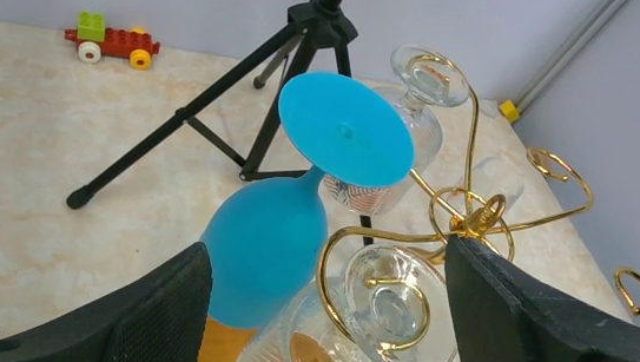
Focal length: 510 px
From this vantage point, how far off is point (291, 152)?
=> 738mm
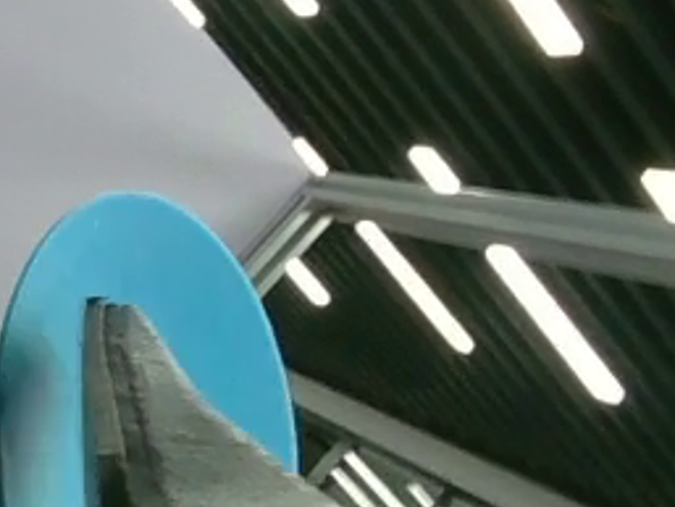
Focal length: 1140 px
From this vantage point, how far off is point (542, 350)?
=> 3987mm
